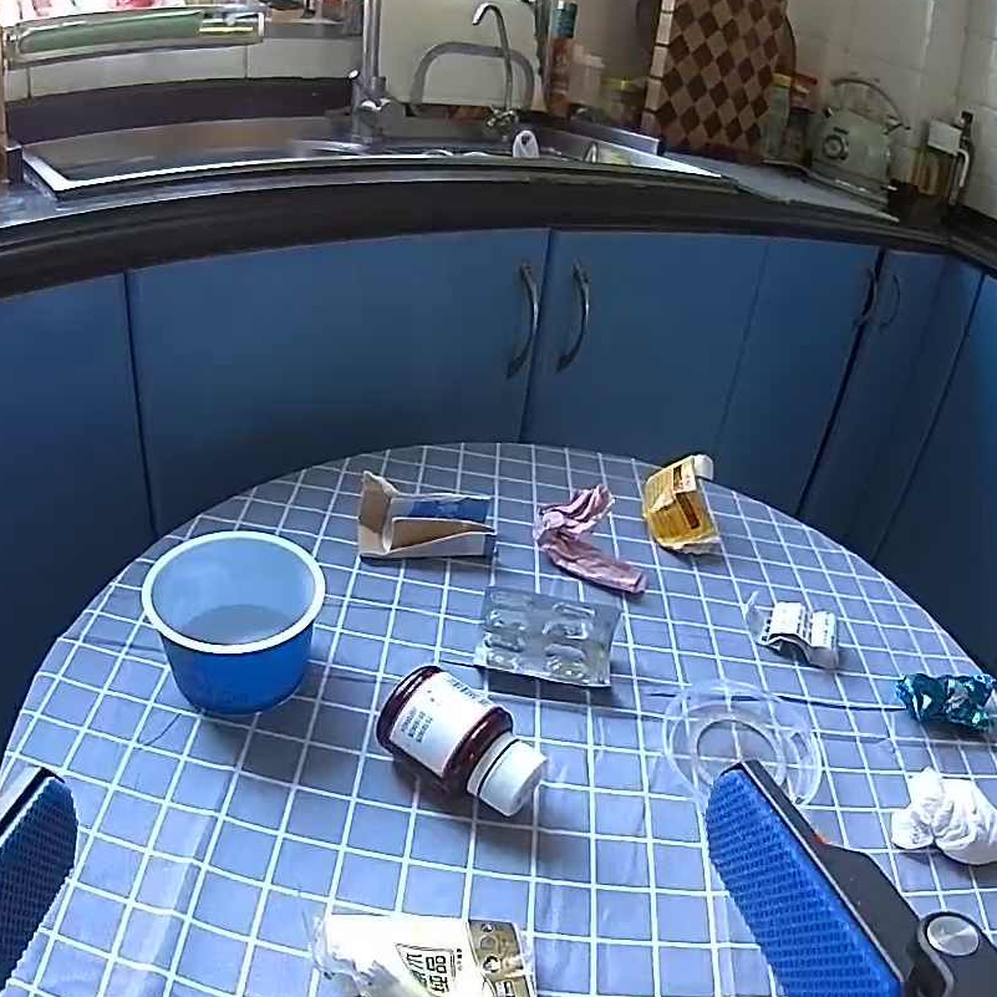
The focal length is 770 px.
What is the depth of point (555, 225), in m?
0.631
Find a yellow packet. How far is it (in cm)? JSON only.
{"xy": [672, 494], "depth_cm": 49.1}
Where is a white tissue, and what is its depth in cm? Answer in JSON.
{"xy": [949, 814], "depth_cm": 29.4}
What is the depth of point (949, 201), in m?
1.323
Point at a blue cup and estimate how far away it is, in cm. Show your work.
Location: (229, 601)
Endpoints: (166, 652), (323, 580)
Size in pixels = √((323 − 166)² + (652 − 580)²) = 173 px
Actual size ≈ 8.3 cm
Distance = focal length × actual size ÷ size in pixels = 770 × 8.3 ÷ 173 = 36.9 cm
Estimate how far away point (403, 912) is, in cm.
28.8
